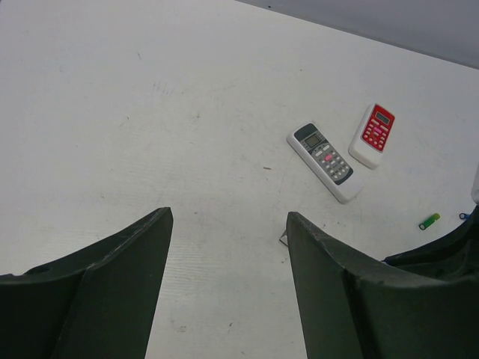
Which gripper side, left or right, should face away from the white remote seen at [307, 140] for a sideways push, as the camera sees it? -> Left
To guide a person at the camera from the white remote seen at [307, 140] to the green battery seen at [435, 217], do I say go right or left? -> Right
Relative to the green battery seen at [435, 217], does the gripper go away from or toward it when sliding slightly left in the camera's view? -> Away from
